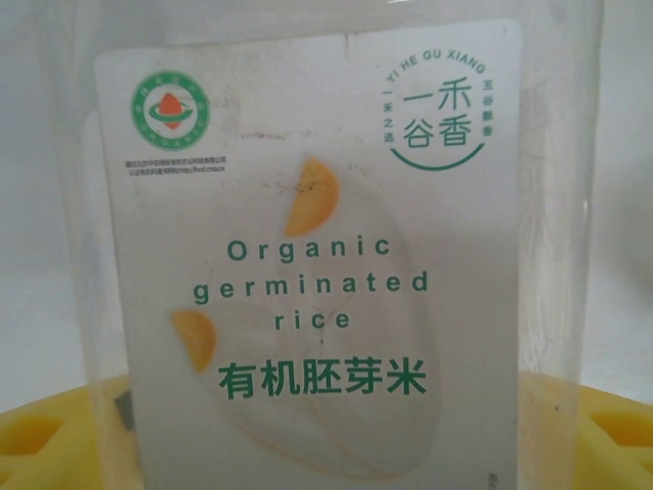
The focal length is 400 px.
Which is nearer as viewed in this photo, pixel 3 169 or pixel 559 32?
pixel 559 32

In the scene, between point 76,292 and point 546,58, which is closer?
point 546,58

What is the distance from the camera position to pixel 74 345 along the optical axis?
5.65 inches

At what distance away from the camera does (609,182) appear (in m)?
0.122

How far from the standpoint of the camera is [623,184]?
0.121 metres

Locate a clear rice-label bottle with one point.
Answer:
[327,255]

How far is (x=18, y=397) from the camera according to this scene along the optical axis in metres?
0.148

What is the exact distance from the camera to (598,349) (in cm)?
12.7

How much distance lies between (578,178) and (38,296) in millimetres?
186

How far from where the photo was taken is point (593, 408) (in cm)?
7.1

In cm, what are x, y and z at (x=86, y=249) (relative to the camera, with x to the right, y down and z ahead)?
(-8.4, 0.2, 13.9)

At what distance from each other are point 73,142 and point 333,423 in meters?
0.130

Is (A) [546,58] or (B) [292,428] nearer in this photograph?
(B) [292,428]

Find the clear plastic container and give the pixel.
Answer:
[306, 255]

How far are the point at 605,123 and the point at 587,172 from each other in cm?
1.5

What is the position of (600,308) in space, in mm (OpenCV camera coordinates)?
(87, 20, 126)

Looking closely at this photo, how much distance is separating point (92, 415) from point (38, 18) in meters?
0.134

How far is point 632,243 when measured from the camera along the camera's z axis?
12.3cm

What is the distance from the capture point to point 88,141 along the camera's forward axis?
135 mm
